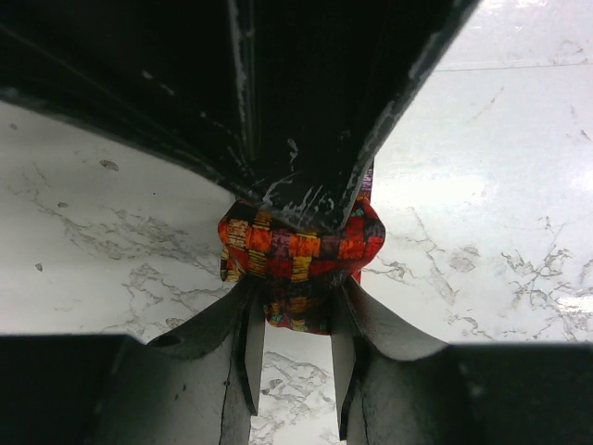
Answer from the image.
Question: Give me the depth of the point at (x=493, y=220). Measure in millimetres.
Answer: 155 mm, roughly.

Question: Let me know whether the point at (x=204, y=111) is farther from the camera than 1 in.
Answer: yep

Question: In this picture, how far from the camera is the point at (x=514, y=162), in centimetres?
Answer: 14.7 cm, roughly.

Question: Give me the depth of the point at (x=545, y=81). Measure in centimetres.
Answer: It's 13.7 cm away.

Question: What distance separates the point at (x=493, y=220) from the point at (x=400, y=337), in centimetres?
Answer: It comes to 10.5 cm.

